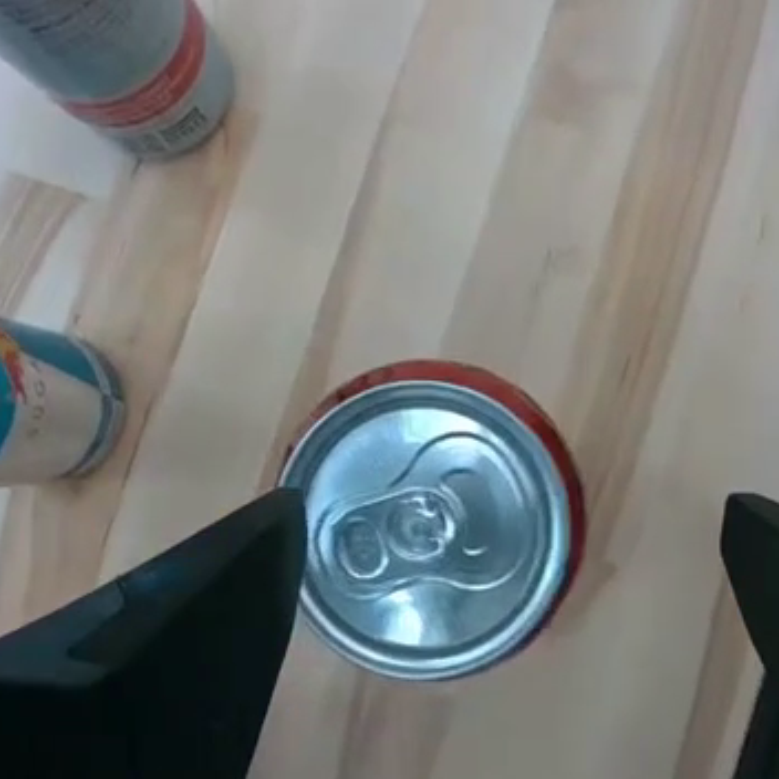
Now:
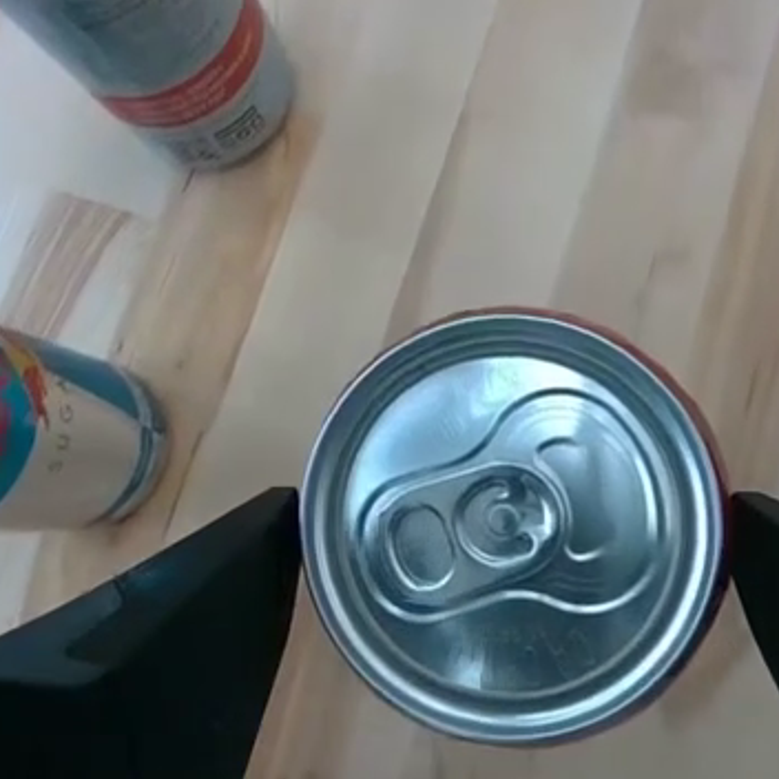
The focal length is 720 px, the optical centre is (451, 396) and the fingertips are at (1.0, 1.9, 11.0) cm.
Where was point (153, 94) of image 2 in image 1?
[105, 102]
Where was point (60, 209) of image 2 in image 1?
[15, 189]
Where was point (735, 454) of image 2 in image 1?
[605, 428]
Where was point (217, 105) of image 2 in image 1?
[164, 108]
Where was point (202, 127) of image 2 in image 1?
[150, 126]
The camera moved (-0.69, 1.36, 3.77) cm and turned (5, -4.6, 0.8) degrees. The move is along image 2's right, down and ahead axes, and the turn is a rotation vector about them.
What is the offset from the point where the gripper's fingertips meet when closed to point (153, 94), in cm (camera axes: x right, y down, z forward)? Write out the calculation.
In image 1: (105, 102)
Lens distortion: small
Without the rotation = (105, 102) rotated by (-5, 4.6, -0.8) degrees = (179, 186)
Parallax in y = 186 - 94 = 92 px
Pixels from centre = 186 - 396 = -210 px
Depth = (focal length * move down - pixels from centre * move ahead) / parallax = (720 * 1.36 - (-210) * 3.77) / 92 = (979.2 - (-791.7)) / 92 = 1770.9 / 92 = 19.2 cm
Right of the camera = (x - centre x) * depth / focal length = (153 - 451) * 19.2 / 720 = -7.9 cm
Down from the camera = (y - centre y) * depth / focal length = (94 - 396) * 19.2 / 720 = -8.1 cm
From the fingertips = (right, down, depth) - fingertips = (-7.9, -8.1, 19.2) - (1.0, 1.9, 11.0) = (-8.9, -10.0, 8.2) cm
If I closed now, would that point be between the fingertips? no
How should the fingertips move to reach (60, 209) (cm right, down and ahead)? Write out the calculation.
In image 1: (15, 189)
Lens distortion: small
Without the rotation = (15, 189) rotated by (-5, 4.6, -0.8) degrees = (96, 268)
Parallax in y = 268 - 209 = 59 px
Pixels from centre = 268 - 396 = -128 px
Depth = (focal length * move down - pixels from centre * move ahead) / parallax = (720 * 1.36 - (-128) * 3.77) / 59 = (979.2 - (-482.56)) / 59 = 1461.76 / 59 = 24.8 cm
Right of the camera = (x - centre x) * depth / focal length = (60 - 451) * 24.8 / 720 = -13.5 cm
Down from the camera = (y - centre y) * depth / focal length = (209 - 396) * 24.8 / 720 = -6.4 cm
From the fingertips = (right, down, depth) - fingertips = (-13.5, -6.4, 24.8) - (1.0, 1.9, 11.0) = (-14.5, -8.3, 13.8) cm
If I closed now, would that point be between the fingertips? no
